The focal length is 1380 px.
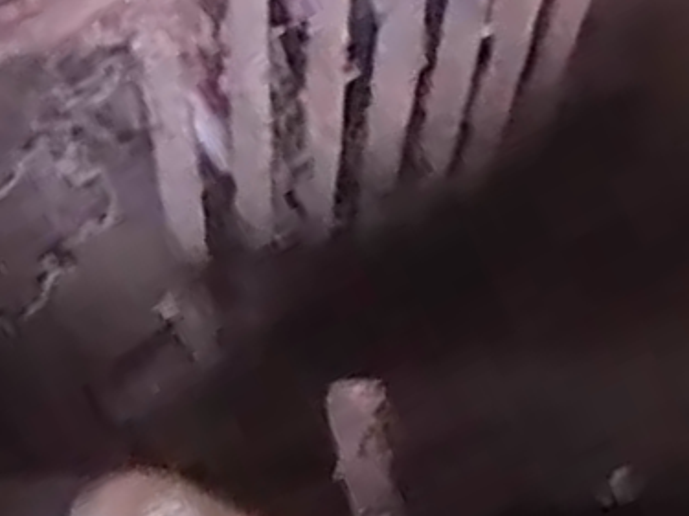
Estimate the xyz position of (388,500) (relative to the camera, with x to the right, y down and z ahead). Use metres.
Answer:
(0.010, 0.057, 0.327)

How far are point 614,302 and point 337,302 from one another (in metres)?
0.106

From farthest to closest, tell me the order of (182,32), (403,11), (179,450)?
1. (179,450)
2. (403,11)
3. (182,32)

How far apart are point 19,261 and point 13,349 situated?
0.112ft

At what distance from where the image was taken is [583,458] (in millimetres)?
512

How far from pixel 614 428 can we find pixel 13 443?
0.221 m

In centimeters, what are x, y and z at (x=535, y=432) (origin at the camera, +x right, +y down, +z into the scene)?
(7.0, 6.4, 51.5)

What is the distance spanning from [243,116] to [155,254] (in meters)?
0.165

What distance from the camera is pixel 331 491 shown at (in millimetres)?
513

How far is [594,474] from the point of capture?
1.672 ft

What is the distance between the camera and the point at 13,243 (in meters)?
0.517

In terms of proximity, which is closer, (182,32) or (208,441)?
(182,32)

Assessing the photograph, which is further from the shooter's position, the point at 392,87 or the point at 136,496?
the point at 392,87

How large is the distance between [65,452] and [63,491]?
14 millimetres

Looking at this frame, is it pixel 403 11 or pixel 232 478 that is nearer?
pixel 403 11

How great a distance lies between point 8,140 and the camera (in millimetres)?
527

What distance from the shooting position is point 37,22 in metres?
0.276

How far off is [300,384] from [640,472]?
12.7 centimetres

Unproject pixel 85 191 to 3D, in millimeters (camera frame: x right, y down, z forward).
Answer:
(-99, -25, 522)

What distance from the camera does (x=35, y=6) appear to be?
27.5 centimetres

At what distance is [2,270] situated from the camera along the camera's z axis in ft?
1.685

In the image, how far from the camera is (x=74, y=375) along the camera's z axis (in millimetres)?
506

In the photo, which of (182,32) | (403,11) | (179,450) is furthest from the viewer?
(179,450)
